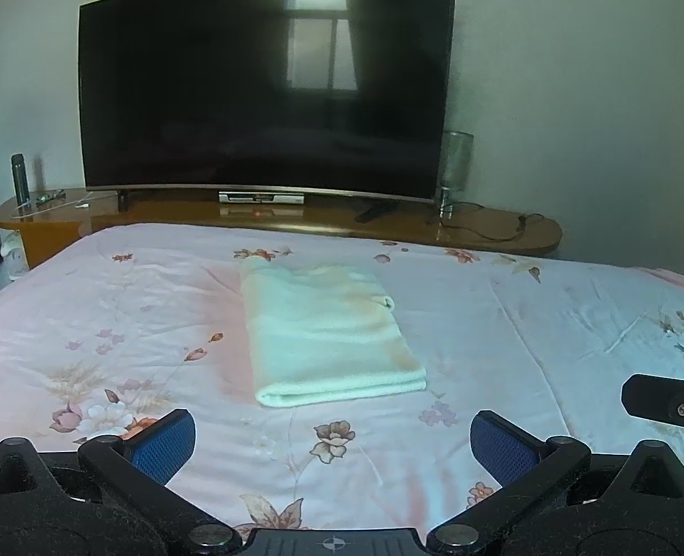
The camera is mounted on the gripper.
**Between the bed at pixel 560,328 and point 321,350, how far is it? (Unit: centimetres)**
38.8 centimetres

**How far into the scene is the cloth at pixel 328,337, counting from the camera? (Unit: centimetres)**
47.7 centimetres

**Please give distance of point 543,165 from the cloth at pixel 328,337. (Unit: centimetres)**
131.7 centimetres

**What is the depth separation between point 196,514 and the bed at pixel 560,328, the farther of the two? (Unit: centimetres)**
53.0 centimetres

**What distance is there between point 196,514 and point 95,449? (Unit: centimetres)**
3.7 centimetres

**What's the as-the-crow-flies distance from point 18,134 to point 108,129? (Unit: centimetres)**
81.0 centimetres

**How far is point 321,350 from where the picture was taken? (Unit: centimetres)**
45.7 centimetres

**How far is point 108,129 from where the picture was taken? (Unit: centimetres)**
120.3 centimetres

